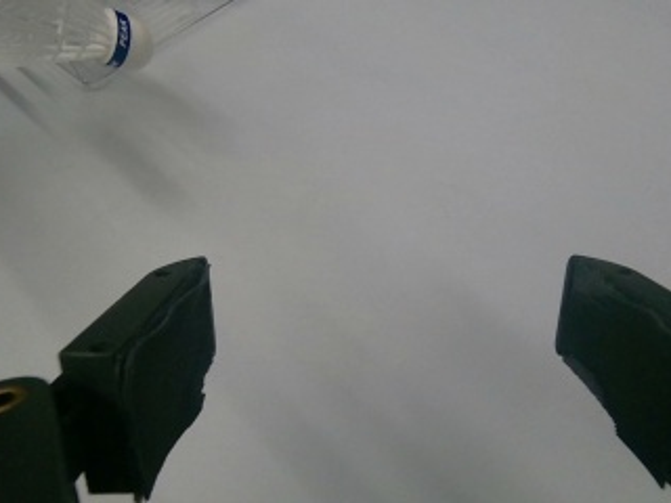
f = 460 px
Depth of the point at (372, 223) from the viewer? 0.237 m
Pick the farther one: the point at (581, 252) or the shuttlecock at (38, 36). the point at (581, 252)
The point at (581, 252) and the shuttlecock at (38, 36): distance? 0.255 m
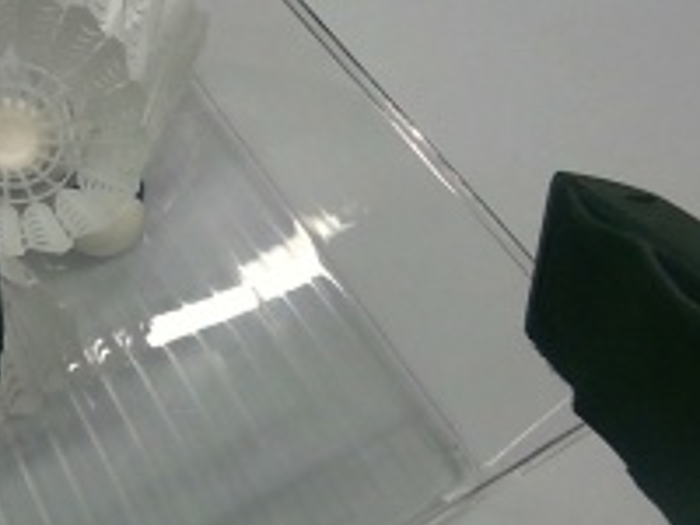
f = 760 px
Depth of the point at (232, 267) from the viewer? 0.245 m
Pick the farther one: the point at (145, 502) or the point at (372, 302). the point at (372, 302)
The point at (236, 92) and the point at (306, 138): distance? 0.033 m
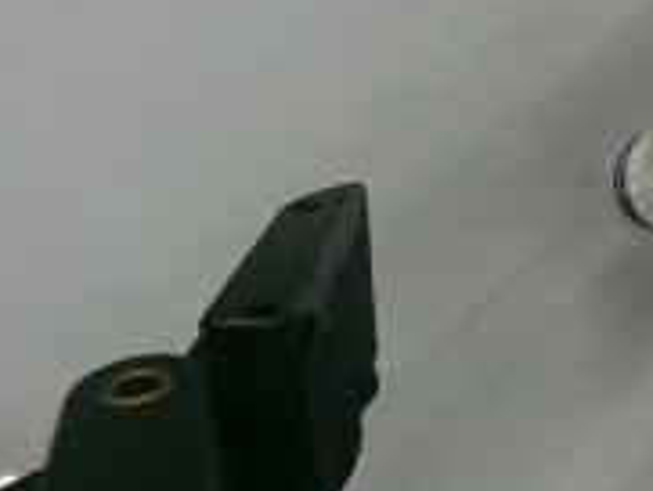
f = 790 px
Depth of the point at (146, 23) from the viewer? 0.267 m
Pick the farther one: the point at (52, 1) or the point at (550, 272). the point at (52, 1)
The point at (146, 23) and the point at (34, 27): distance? 0.033 m
